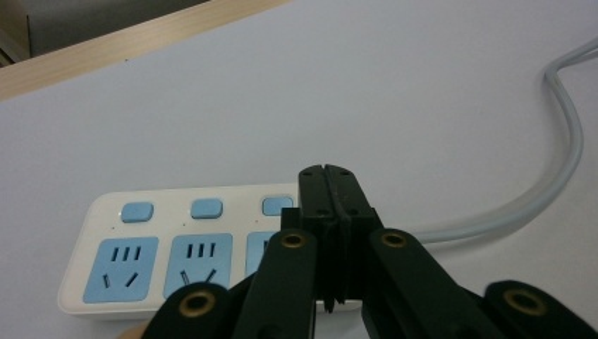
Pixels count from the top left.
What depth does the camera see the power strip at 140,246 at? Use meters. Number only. 0.171
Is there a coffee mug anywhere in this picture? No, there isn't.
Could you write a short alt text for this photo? A black gripper hovers over a white power strip with blue sockets and buttons on a pale surface.
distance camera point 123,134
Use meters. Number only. 0.257
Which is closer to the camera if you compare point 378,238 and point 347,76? point 378,238
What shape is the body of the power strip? It is a long rectangle with rounded corners.
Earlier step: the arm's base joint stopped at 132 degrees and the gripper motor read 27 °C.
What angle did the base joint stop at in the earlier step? 132 degrees
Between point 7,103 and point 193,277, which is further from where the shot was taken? point 7,103
